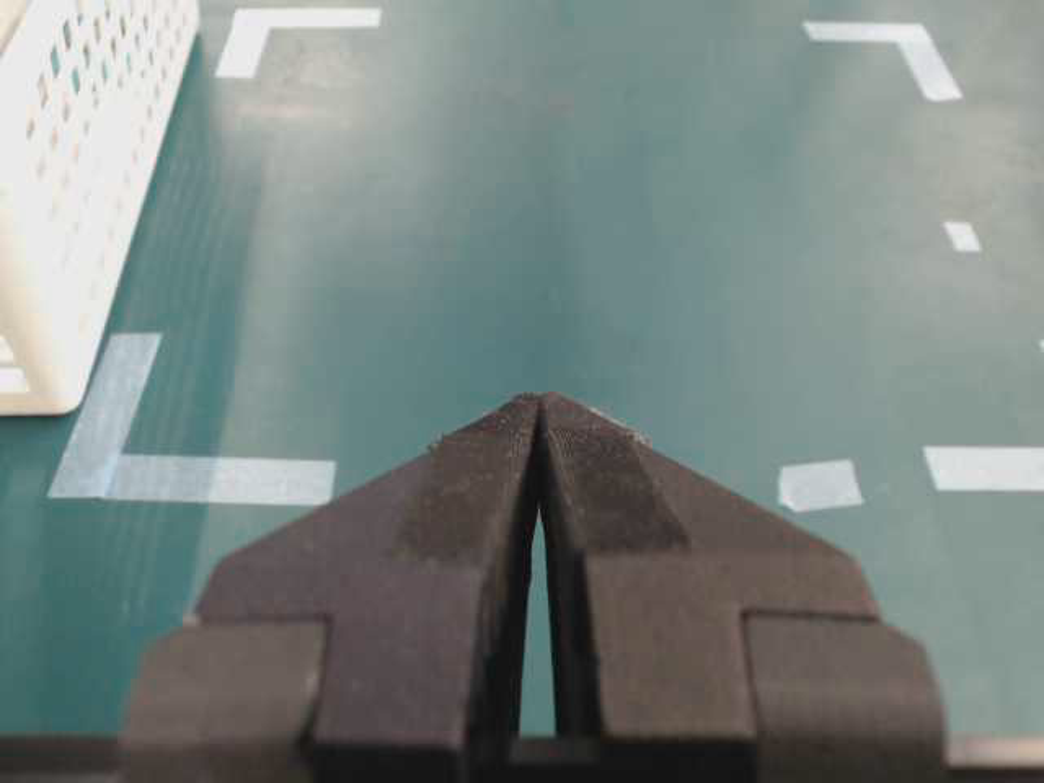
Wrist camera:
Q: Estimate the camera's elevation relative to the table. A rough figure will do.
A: roughly 263 millimeters
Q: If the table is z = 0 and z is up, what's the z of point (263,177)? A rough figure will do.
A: roughly 0 millimeters
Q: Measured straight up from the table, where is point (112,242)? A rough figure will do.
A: roughly 18 millimeters
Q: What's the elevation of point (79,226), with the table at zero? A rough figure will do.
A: roughly 44 millimeters
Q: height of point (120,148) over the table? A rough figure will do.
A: roughly 36 millimeters
